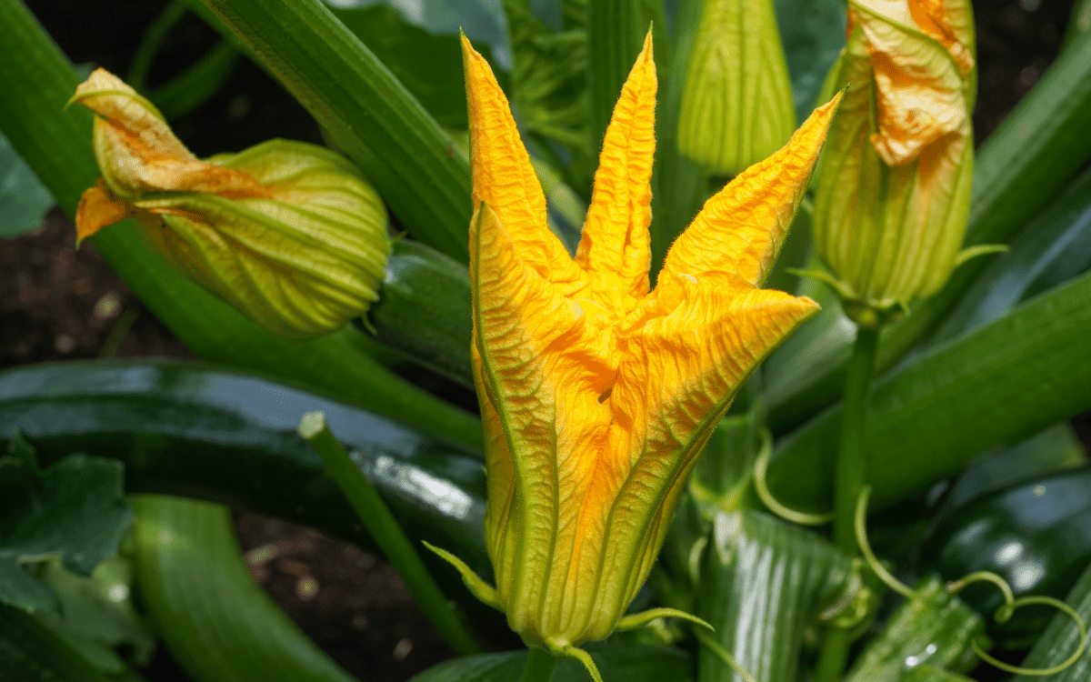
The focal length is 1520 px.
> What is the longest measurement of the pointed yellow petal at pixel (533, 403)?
79 mm
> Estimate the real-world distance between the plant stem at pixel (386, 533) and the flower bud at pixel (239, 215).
100 mm
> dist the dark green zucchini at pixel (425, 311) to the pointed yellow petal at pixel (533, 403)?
105 mm
